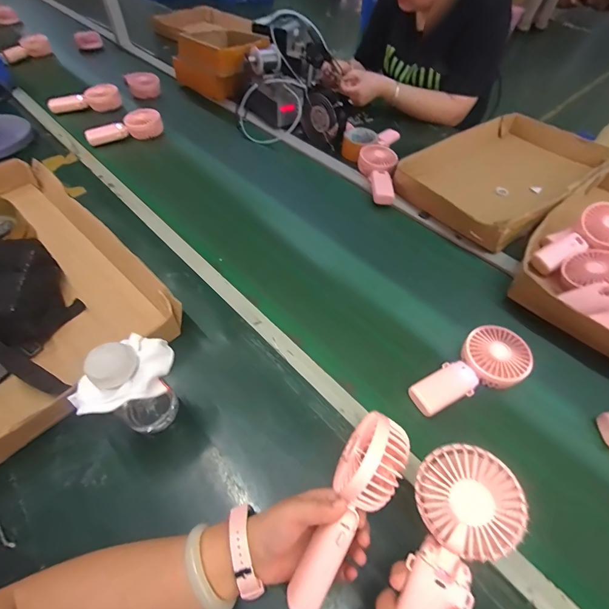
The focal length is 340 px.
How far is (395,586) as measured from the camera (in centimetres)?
28.9

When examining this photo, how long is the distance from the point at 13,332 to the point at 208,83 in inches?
34.20

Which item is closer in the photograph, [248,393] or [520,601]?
[520,601]

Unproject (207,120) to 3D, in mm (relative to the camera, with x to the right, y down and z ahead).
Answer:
(-266, -504, 947)

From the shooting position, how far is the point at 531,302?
55.7 centimetres

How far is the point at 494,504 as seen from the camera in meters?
0.276

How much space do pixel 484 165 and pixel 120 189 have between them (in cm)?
83.9

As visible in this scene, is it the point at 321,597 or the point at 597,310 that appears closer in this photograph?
the point at 321,597

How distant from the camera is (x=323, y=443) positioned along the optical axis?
0.430 m

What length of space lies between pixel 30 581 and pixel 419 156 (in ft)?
3.017

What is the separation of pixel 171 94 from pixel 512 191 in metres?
0.997

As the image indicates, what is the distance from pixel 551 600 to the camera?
0.346 m

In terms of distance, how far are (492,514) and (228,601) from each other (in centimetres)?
24.3

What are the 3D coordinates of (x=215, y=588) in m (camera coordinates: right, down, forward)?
(-0.079, 0.251, 0.299)

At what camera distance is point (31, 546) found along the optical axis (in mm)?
360

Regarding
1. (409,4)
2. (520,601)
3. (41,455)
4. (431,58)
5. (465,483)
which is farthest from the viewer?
(431,58)

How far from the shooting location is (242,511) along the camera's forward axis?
1.141 ft

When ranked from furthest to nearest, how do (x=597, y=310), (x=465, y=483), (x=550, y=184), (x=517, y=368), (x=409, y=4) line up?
(x=409, y=4) > (x=550, y=184) > (x=597, y=310) > (x=517, y=368) > (x=465, y=483)

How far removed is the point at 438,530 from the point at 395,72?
1.233 meters

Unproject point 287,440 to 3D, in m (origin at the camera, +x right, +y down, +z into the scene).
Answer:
(-0.022, 0.177, 0.443)

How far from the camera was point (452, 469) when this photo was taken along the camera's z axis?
0.302 meters

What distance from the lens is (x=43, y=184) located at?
0.658 m

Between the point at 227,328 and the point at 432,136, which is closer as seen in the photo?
the point at 227,328
